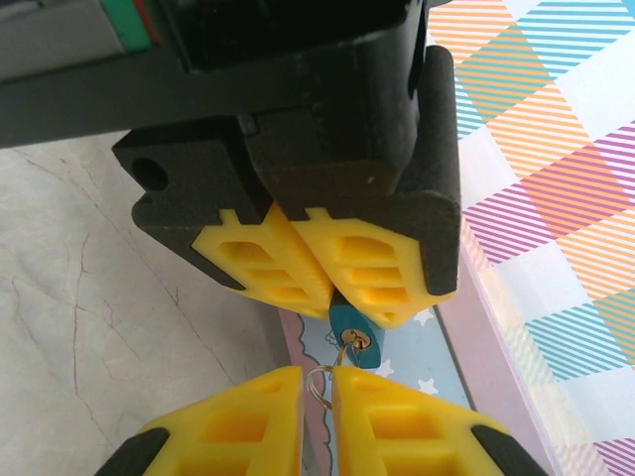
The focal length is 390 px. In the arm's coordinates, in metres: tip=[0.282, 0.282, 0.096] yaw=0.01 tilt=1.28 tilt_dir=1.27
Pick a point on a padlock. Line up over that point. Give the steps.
Padlock: pixel (358, 326)
Where the gripper would land: (153, 444)
Offset right in the picture ≈ 0.008 m
Offset up in the picture ≈ 0.016 m
Picture right, in the arm's axes = (cos(yaw), sin(yaw)) = (cos(0.01), sin(0.01)) = (1.000, 0.010)
Picture up, in the arm's axes = (-sin(yaw), cos(yaw)) = (-0.010, 1.000)
Move = offset right × picture right + offset up × picture up = 0.008 × (1.000, 0.010) + 0.016 × (-0.010, 1.000) = (0.008, 0.016) m
New position = tip + move = (0.282, 0.282) + (0.008, 0.016) = (0.290, 0.298) m
Distance to move = √(0.008² + 0.016²) = 0.018 m
Lined up to begin with (within 0.02 m)? 0.018 < 0.02, so yes
